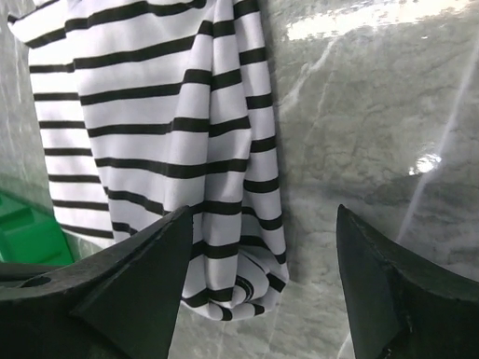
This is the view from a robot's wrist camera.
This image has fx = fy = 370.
<question>If I poke the cloth at (151, 80) on its left side, will it slide toward the centre of the photo?
a) yes
b) no</question>
<answer>a</answer>
<question>In a horizontally flipped print of this photo, which half, right or left, should you tell a friend to check for the part of the green basket at (10, 231)?
a) left
b) right</question>
<answer>b</answer>
